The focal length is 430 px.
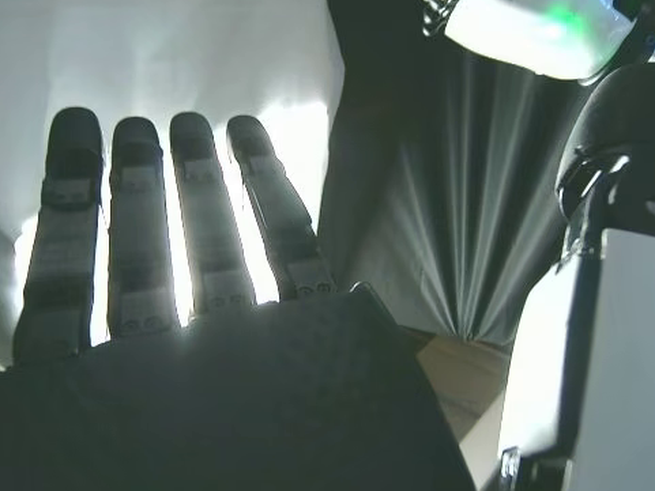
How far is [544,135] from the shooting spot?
69.4cm

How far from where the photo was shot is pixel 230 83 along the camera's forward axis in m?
0.49

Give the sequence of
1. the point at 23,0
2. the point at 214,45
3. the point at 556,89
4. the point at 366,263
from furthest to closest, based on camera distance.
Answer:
the point at 366,263 > the point at 556,89 > the point at 214,45 > the point at 23,0

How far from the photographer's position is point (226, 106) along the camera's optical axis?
493 mm

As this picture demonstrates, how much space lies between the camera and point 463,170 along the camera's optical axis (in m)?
0.78

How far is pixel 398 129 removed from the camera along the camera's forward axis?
802mm

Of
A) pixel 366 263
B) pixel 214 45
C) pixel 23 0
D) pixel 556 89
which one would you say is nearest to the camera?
pixel 23 0

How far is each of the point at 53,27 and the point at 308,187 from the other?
41.2 centimetres

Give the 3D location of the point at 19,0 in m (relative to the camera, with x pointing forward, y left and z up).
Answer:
(0.322, 0.247, 0.197)

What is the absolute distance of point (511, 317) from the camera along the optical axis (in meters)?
0.83

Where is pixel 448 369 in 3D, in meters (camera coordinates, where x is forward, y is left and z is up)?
(2.020, -0.558, -0.572)

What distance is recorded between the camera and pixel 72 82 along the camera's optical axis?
0.36 m

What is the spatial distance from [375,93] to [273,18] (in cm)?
31.5

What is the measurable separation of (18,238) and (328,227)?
64.2cm

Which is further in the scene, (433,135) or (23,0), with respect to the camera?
(433,135)

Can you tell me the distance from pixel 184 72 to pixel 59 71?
121 mm

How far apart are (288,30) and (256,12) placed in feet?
0.18

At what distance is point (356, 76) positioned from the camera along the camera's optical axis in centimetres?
76.5

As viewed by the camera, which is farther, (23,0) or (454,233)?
(454,233)

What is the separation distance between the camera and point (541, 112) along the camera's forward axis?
2.244 ft

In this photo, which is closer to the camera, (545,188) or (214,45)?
(214,45)

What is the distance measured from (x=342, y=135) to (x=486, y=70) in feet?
0.90

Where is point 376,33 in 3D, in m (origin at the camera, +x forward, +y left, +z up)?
(0.708, -0.081, 0.352)
